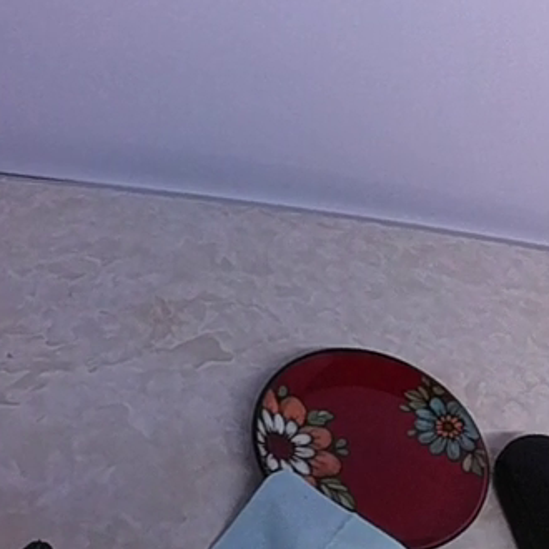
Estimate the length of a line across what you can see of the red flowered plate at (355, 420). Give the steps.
Real size ≈ 15.9 cm
Opposite edges: (268, 383), (485, 496)
Size in the image = √((485 − 268)² + (496 − 383)²) = 245 px
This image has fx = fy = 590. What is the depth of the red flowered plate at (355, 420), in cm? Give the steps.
Distance from the camera = focal length × real size / size in the image = 590 × 15.9 / 245 = 38.3 cm
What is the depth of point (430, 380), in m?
0.421
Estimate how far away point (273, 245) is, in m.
0.526
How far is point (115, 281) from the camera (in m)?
0.441
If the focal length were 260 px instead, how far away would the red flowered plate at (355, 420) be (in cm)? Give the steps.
Distance from the camera = focal length × real size / size in the image = 260 × 15.9 / 245 = 16.9 cm
